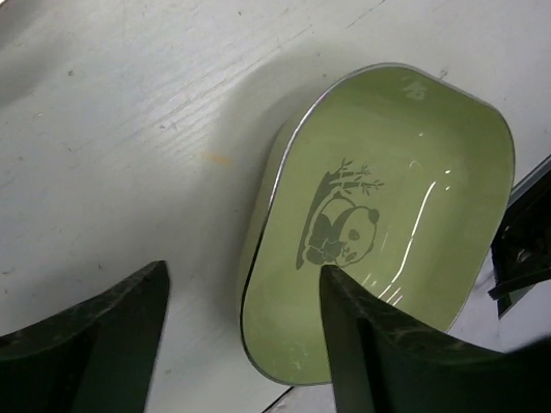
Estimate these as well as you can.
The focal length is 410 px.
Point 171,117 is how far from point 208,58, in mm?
26 mm
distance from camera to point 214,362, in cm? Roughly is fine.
20 cm
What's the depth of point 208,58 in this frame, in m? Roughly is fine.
0.15 m
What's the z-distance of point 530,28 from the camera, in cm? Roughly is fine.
24 cm
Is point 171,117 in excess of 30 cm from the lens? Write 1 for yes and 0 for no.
0
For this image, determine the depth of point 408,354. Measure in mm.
66 mm
